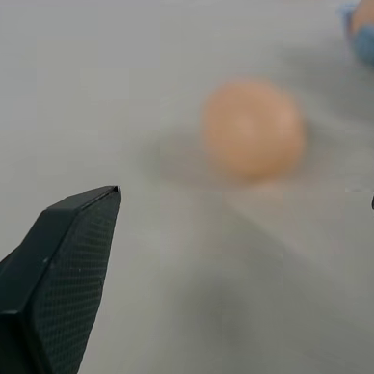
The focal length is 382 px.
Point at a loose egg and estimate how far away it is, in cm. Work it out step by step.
Location: (252, 128)
Edges: (202, 131), (305, 131)
Apparent size = 305 - 202 = 103 px
Physical size ≈ 4.3 cm
Distance from the camera = focal length × physical size / apparent size = 382 × 4.3 / 103 = 15.9 cm
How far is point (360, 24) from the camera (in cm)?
24.1
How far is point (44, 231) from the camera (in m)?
0.070
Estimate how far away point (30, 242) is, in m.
0.068
